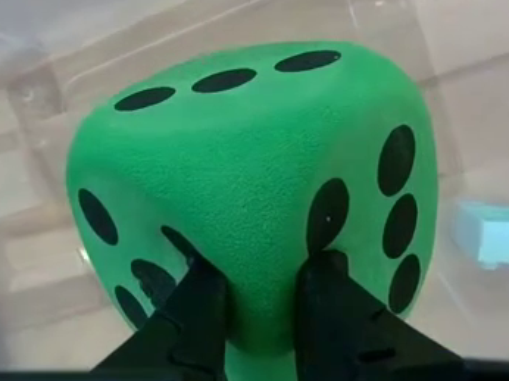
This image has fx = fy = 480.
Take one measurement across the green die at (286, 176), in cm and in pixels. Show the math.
Real span ~ 9.5 cm
Endpoints: (131, 322), (400, 71)
Span in the image = sqrt((400 - 131)**2 + (322 - 71)**2) = 368 px
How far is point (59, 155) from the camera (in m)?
0.256
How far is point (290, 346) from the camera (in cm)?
9.2
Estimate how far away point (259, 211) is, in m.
0.089
